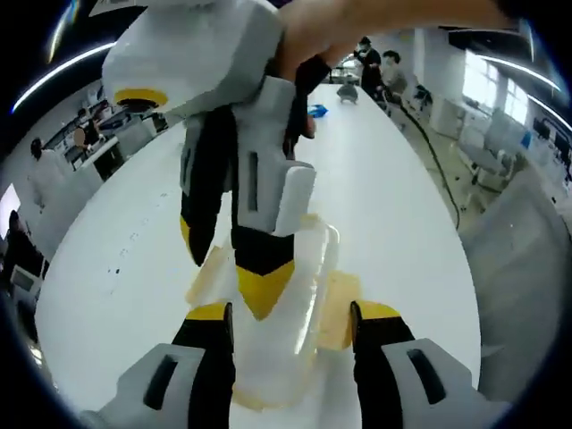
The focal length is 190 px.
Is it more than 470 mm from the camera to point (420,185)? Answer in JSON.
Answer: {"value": false}
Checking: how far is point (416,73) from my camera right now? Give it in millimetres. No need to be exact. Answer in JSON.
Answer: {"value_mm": 2389}
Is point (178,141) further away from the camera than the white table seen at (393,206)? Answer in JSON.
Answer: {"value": true}
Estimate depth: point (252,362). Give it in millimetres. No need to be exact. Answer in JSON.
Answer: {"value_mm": 150}
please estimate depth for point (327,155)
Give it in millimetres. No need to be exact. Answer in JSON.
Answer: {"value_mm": 416}
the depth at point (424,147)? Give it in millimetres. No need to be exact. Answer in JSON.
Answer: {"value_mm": 2126}
